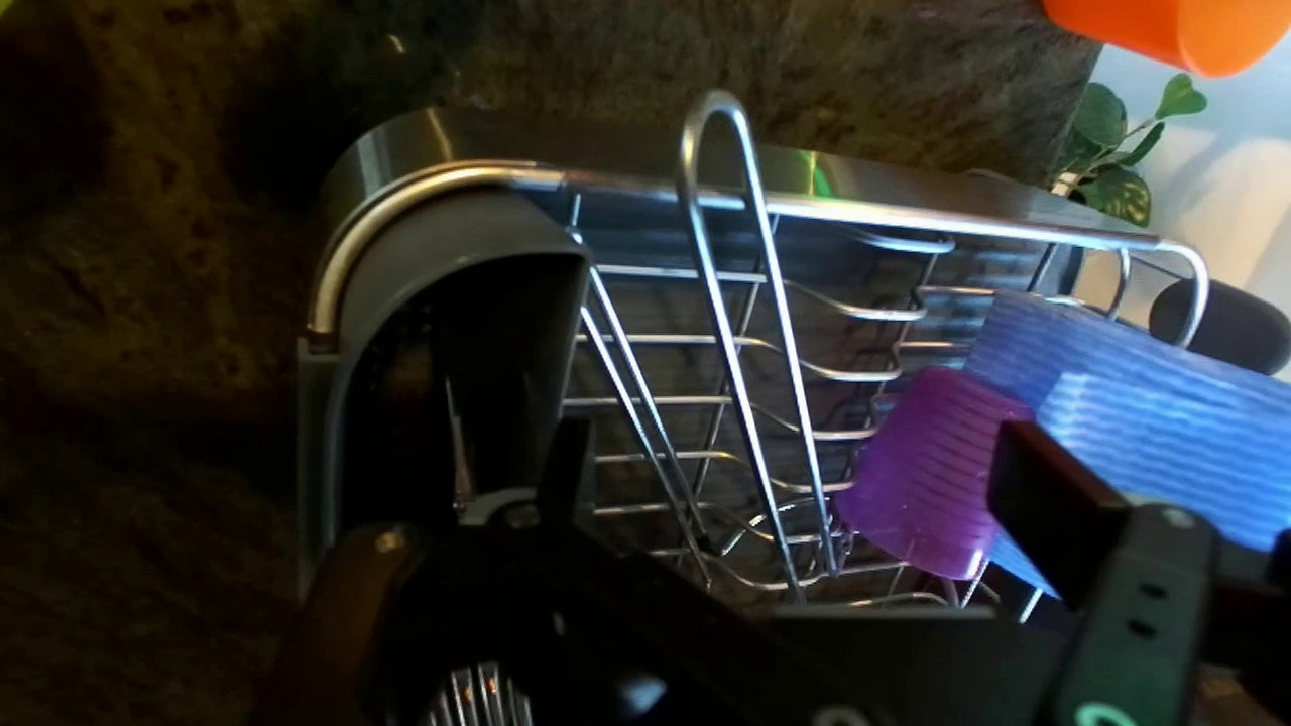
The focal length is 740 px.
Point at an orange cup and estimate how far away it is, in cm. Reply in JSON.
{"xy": [1207, 36], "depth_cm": 29.7}
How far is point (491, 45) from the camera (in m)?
0.279
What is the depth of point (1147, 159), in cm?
75.0
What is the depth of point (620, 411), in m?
0.326
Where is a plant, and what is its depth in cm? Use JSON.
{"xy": [1100, 179], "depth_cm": 54.7}
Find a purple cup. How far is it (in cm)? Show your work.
Position in the image: (912, 507)
Opposite edges: (895, 556), (983, 382)
Span in pixels = sqrt((983 - 895)^2 + (556 - 382)^2) = 195 px
Physical span: about 9.0 cm
Distance = focal length * physical span / span in pixels = 740 * 9.0 / 195 = 34.2 cm
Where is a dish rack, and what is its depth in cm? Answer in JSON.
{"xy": [800, 273], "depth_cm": 31.8}
